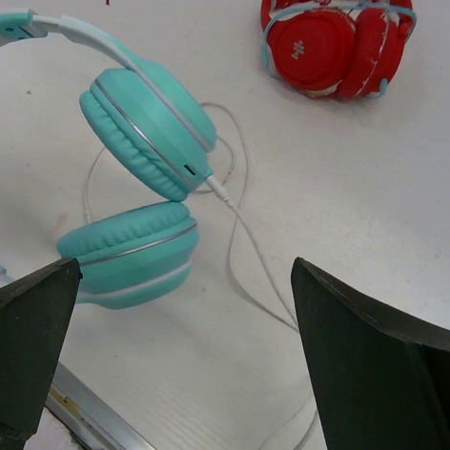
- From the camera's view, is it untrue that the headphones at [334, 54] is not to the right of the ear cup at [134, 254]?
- Yes.
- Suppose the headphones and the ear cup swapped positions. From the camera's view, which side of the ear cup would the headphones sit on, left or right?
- Left.
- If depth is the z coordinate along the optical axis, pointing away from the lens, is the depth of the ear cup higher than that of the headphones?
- No.
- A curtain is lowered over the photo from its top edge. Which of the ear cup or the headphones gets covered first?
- The headphones.
